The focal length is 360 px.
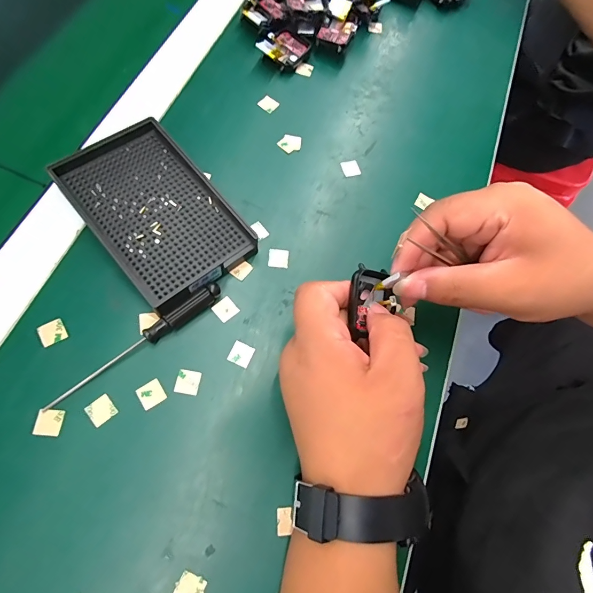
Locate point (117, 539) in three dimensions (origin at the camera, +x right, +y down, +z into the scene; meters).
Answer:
(-0.105, 0.142, 0.213)

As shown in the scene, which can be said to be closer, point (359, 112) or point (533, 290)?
point (533, 290)

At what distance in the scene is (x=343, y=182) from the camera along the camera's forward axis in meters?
0.325

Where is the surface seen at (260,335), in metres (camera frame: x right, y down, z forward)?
(-0.027, 0.029, 0.268)

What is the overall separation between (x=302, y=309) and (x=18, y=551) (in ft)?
0.697

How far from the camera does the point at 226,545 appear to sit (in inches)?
8.75

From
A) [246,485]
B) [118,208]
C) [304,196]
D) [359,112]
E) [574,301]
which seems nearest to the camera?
[574,301]

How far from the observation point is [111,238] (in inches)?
10.31

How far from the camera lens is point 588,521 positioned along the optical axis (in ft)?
0.691

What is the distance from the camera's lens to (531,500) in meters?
0.234

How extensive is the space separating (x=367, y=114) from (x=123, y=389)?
323mm

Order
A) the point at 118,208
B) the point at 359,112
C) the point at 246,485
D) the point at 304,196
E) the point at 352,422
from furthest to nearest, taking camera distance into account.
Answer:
the point at 359,112, the point at 304,196, the point at 118,208, the point at 246,485, the point at 352,422

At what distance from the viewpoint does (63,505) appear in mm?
217

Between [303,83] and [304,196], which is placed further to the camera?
[303,83]

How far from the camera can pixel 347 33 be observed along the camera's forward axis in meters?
0.361

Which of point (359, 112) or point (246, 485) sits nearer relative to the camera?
point (246, 485)

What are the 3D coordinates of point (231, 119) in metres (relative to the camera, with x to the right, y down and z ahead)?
(-0.060, -0.161, 0.331)

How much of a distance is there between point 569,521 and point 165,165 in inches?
14.17

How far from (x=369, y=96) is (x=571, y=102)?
1.475ft

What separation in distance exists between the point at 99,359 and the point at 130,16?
1.326 feet

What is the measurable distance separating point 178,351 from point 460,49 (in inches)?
17.43

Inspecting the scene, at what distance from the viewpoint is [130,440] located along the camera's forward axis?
0.761 ft

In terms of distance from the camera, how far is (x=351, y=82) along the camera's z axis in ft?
1.215
